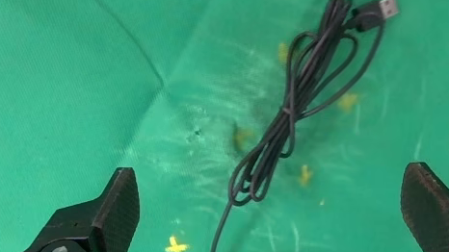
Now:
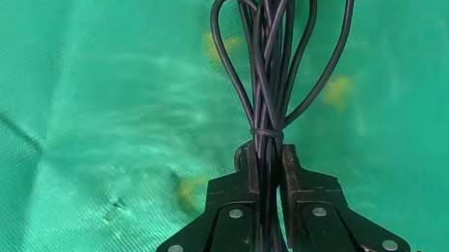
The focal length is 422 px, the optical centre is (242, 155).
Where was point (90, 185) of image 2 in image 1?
[184, 115]
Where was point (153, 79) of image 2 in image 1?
[242, 62]
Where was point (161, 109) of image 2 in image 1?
[240, 82]
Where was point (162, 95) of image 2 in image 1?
[244, 73]
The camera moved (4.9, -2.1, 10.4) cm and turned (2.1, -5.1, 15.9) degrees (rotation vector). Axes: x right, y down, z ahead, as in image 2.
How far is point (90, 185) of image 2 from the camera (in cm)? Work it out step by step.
In image 1: (184, 115)
Lens distortion: small
Without the rotation = (184, 115) rotated by (-2.1, 5.1, -15.9) degrees = (215, 143)
Shift in x = 215 - 90 = 125 px
Pixels from centre = 215 - 242 = -27 px
Depth = (focal length * move right - pixels from centre * move ahead) / shift = (422 * 4.9 - (-27) * 10.4) / 125 = (2067.8 - (-280.8)) / 125 = 2348.6 / 125 = 18.8 cm
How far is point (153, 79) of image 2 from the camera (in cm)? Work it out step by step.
In image 1: (242, 62)
Lens distortion: small
Without the rotation = (242, 62) rotated by (-2.1, 5.1, -15.9) degrees = (256, 76)
Shift in x = 256 - 153 = 103 px
Pixels from centre = 256 - 242 = 14 px
Depth = (focal length * move right - pixels from centre * move ahead) / shift = (422 * 4.9 - 14 * 10.4) / 103 = (2067.8 - 145.6) / 103 = 1922.2 / 103 = 18.7 cm
